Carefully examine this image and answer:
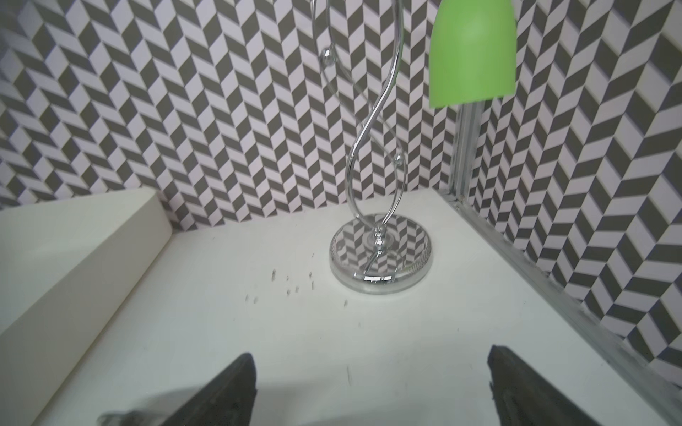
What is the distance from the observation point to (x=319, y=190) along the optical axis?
483mm

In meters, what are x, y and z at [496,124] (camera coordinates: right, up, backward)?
(0.255, 0.155, -0.417)

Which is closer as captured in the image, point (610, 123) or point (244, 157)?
point (610, 123)

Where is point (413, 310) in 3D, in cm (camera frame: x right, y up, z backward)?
(7.1, -9.4, -26.7)

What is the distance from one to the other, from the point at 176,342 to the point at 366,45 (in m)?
0.452

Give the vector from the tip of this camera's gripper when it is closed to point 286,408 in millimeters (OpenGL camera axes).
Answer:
(-53, -93, -99)

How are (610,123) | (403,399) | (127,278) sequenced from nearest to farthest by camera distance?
(403,399) < (610,123) < (127,278)

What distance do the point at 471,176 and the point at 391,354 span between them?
39.8cm

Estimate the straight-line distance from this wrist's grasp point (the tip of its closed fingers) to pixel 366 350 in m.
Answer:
0.155

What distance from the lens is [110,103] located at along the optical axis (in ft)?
1.169

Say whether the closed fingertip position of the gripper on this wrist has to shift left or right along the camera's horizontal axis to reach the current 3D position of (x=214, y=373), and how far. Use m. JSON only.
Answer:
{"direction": "left", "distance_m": 0.128}

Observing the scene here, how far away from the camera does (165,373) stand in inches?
8.83

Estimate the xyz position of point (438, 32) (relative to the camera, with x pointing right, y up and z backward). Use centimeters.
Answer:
(8.2, 16.4, -22.4)

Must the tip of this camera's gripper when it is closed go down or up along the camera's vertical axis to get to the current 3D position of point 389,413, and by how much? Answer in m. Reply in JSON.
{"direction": "down", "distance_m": 0.092}

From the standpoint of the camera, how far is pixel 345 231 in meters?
0.356

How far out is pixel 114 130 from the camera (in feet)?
1.230

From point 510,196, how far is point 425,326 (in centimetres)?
28.6

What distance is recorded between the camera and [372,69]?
15.64 inches

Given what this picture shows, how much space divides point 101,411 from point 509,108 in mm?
594

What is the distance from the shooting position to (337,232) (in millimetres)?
358

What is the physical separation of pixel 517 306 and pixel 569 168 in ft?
0.612

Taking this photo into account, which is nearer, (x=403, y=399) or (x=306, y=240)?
(x=403, y=399)

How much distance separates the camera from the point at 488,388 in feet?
0.645

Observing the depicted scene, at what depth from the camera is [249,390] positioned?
0.098 m

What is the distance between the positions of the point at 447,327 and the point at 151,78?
1.657 ft

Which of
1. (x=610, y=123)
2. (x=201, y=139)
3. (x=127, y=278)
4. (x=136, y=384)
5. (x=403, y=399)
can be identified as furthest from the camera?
(x=201, y=139)

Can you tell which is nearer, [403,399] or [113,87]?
[403,399]
